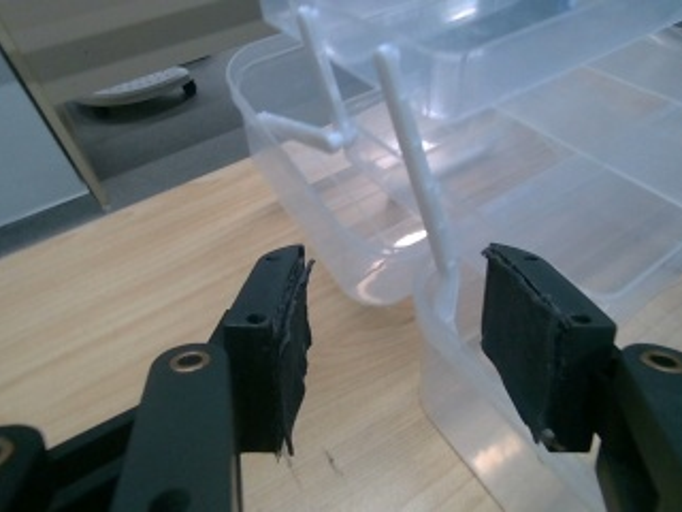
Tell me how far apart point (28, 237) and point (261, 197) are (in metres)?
1.16

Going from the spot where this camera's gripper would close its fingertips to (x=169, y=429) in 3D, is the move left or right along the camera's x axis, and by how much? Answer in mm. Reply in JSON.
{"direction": "left", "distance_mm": 32}

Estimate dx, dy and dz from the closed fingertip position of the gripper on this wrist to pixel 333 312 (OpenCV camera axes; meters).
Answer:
(-0.017, 0.033, 0.216)

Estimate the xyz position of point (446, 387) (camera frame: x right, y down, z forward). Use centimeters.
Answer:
(5.3, 6.5, 22.9)

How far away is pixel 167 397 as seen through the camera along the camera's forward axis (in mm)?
61

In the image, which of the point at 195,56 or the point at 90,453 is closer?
the point at 90,453

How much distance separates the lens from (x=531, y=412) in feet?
0.27

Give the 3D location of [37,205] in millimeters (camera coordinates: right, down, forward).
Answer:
(-838, -139, 1281)

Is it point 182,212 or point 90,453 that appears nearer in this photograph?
point 90,453

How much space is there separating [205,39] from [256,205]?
1.07 meters

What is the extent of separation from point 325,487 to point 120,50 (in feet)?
4.16

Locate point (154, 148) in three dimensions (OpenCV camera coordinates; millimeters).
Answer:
(-633, -366, 1577)

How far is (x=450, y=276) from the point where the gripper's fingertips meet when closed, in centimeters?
9.1

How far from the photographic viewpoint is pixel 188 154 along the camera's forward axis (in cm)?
153.4

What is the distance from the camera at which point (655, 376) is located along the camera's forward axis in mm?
62

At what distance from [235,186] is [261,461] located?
0.26m

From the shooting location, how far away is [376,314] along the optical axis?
325 mm

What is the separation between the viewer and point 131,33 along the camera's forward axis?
1173 mm

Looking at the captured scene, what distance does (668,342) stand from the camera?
288mm

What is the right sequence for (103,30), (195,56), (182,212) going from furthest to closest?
(195,56), (103,30), (182,212)

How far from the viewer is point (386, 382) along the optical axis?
289mm

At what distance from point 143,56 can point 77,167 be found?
35.3 centimetres

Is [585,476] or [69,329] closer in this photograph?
[585,476]

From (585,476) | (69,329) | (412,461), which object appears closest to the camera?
(585,476)

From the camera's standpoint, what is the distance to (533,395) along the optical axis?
8.0 cm

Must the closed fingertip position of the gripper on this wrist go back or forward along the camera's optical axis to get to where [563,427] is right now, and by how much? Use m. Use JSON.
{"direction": "back", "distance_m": 0.038}

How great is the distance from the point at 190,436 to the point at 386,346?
0.852 ft
